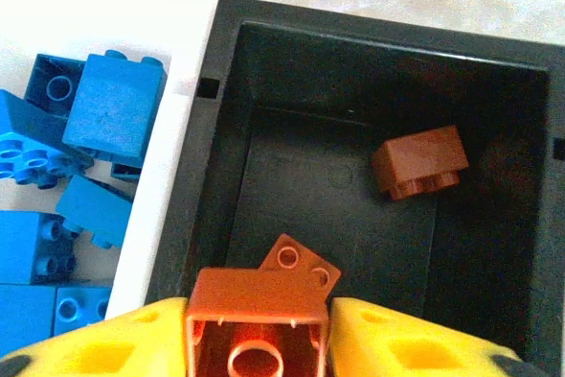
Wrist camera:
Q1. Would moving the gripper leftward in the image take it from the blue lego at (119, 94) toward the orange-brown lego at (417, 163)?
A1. no

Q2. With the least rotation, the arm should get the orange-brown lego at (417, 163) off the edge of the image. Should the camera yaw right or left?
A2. left

